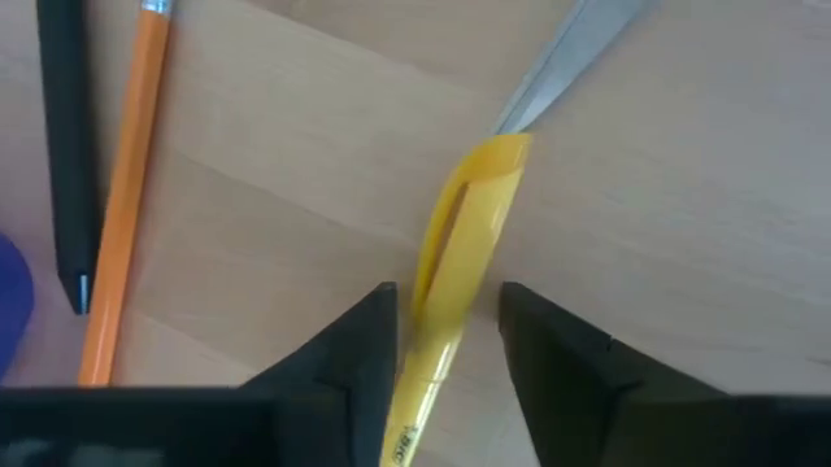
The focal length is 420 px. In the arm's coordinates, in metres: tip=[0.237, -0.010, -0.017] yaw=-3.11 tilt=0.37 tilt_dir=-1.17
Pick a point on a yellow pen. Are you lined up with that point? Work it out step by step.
Yellow pen: at (453, 260)
Where the gripper would land: (456, 302)
Offset right in the picture ≈ 0.000 m
Offset up in the picture ≈ 0.012 m
Picture right, in the arm's axes = (cos(yaw), sin(yaw)) = (cos(-3.11), sin(-3.11)) = (-1.000, -0.032)
Picture up, in the arm's axes = (-sin(yaw), cos(yaw)) = (0.032, -1.000)
Move = offset right × picture right + offset up × picture up = 0.000 × (-1.000, -0.032) + 0.012 × (0.032, -1.000) = (0.000, -0.012) m
Goal = tip + move = (0.237, -0.010) + (0.000, -0.012) = (0.237, -0.022) m
Distance to move = √(0.000² + (-0.012)²) = 0.012 m
Lined up (within 0.02 m)? 0.012 < 0.02, so yes
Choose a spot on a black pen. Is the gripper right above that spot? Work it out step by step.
Black pen: at (65, 143)
Where the gripper would land: (456, 302)
Offset right in the picture ≈ -0.106 m
Offset up in the picture ≈ 0.042 m
Picture right, in the arm's axes = (cos(yaw), sin(yaw)) = (cos(-3.11), sin(-3.11)) = (-1.000, -0.032)
Picture up, in the arm's axes = (-sin(yaw), cos(yaw)) = (0.032, -1.000)
Move = offset right × picture right + offset up × picture up = -0.106 × (-1.000, -0.032) + 0.042 × (0.032, -1.000) = (0.107, -0.039) m
Goal = tip + move = (0.237, -0.010) + (0.107, -0.039) = (0.344, -0.049) m
Distance to move = √(0.107² + (-0.039)²) = 0.114 m
Lined up (within 0.02 m)? 0.114 ≥ 0.02, so no
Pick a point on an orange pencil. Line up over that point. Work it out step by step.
Orange pencil: at (124, 195)
Where the gripper would land: (456, 302)
Offset right in the picture ≈ -0.089 m
Offset up in the picture ≈ 0.028 m
Picture right, in the arm's axes = (cos(yaw), sin(yaw)) = (cos(-3.11), sin(-3.11)) = (-1.000, -0.032)
Picture up, in the arm's axes = (-sin(yaw), cos(yaw)) = (0.032, -1.000)
Move = offset right × picture right + offset up × picture up = -0.089 × (-1.000, -0.032) + 0.028 × (0.032, -1.000) = (0.090, -0.025) m
Goal = tip + move = (0.237, -0.010) + (0.090, -0.025) = (0.327, -0.035) m
Distance to move = √(0.090² + (-0.025)²) = 0.093 m
Already lined up (within 0.02 m)? 0.093 ≥ 0.02, so no
